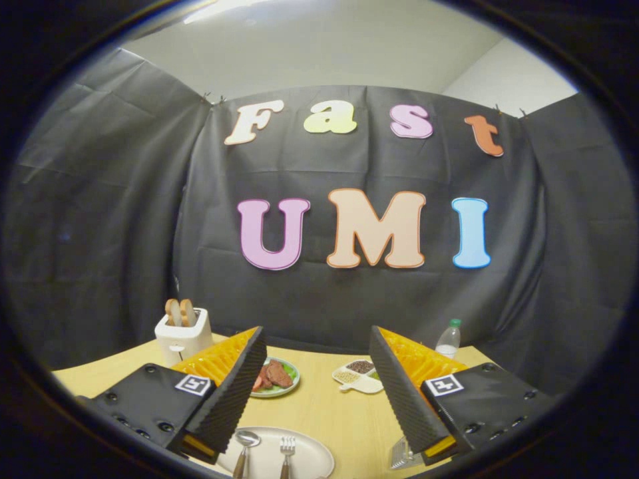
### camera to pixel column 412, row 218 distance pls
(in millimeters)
~754 mm.

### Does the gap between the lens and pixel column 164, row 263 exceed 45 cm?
Yep.

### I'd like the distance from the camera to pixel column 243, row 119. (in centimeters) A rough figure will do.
~94 cm.

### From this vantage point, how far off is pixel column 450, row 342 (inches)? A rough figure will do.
~16 in.

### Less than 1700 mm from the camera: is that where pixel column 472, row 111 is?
Yep.

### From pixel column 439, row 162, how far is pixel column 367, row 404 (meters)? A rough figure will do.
~0.99 m.

